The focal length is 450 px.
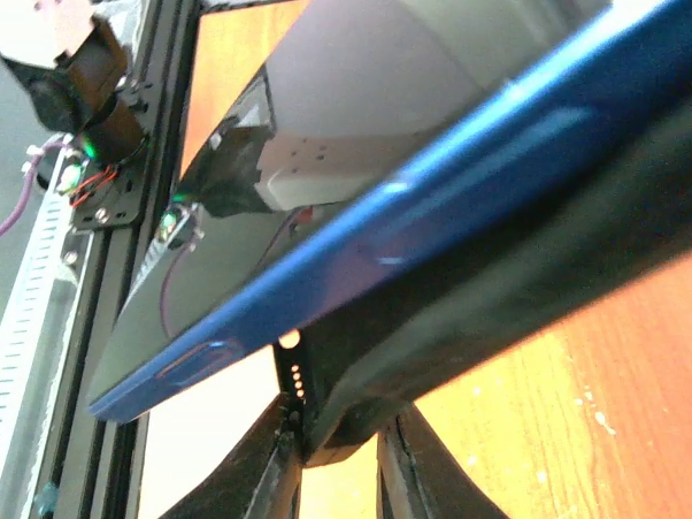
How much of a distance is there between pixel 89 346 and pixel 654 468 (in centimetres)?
44.3

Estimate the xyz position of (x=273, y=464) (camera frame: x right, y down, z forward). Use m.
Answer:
(-0.012, 0.032, 0.071)

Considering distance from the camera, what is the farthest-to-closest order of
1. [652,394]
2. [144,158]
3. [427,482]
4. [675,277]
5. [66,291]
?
[144,158], [66,291], [675,277], [652,394], [427,482]

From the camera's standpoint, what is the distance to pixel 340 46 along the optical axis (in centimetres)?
6.9

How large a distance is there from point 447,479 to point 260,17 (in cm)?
62.2

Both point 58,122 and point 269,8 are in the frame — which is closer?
point 58,122

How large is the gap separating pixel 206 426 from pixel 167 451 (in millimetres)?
34

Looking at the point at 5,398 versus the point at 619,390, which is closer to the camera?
the point at 619,390

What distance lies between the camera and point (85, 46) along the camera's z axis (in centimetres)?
35.2

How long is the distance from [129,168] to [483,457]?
420 millimetres

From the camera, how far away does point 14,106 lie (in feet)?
1.78

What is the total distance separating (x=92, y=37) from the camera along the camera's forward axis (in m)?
0.36

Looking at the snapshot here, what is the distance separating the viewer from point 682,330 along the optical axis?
338 mm

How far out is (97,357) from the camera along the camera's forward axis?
15.06 inches

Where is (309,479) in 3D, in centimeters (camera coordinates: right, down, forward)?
(-2.6, 15.7, 32.2)

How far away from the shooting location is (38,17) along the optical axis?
1.008 ft

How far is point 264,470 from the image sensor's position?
2.61 inches
